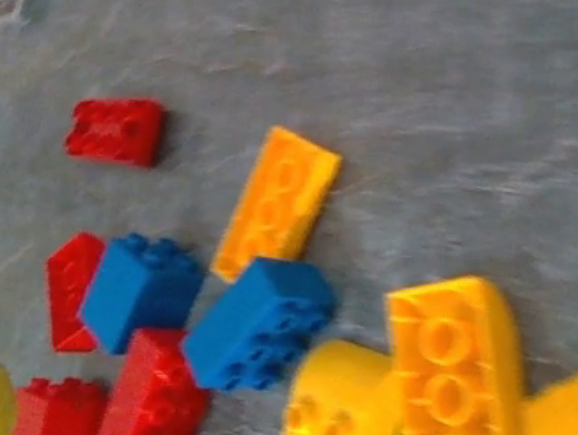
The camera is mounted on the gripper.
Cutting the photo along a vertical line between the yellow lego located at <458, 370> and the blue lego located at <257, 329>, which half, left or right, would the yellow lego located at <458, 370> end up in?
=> right
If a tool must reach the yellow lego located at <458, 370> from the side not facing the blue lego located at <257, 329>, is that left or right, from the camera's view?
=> right
